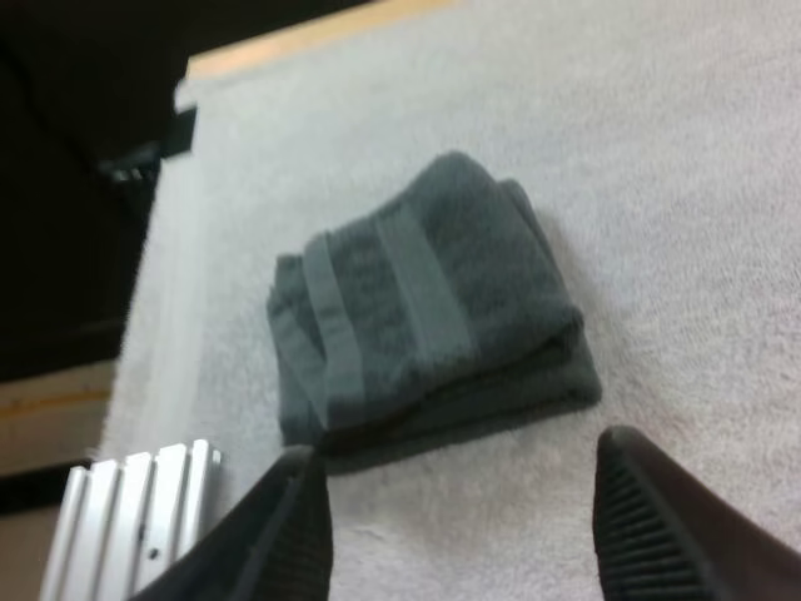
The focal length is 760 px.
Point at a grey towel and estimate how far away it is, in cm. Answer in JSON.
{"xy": [427, 326], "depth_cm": 39.5}
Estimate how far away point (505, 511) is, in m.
0.355
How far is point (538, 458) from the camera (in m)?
0.369
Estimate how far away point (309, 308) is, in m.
0.427
